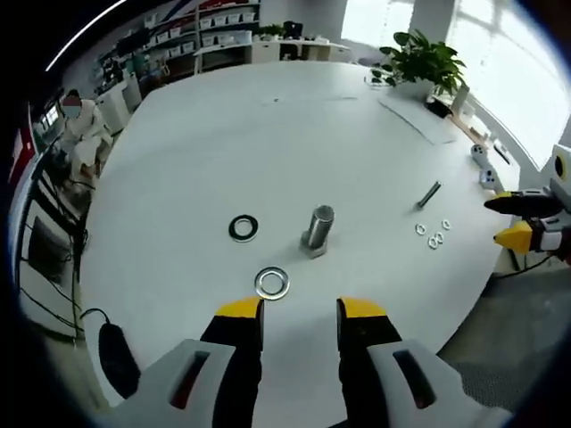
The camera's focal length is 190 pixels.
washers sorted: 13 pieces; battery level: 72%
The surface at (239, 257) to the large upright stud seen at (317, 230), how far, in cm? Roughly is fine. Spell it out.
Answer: nine centimetres
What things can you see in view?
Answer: Bolts, washers, a white table, a potted plant, shelves, gripper fingers
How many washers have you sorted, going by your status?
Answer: 13 pieces
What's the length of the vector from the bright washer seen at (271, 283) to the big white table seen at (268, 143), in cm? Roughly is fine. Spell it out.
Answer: twenty-three centimetres
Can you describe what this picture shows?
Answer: A wide-angle view over a white table in a workshop-like room, with a bolt standing upright and washers lying around it in front of a two-fingered gripper.
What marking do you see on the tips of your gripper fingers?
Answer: Yellow tips on black fingers
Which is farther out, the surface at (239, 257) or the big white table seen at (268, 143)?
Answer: the big white table seen at (268, 143)
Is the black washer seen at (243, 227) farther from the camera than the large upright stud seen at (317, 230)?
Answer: yes
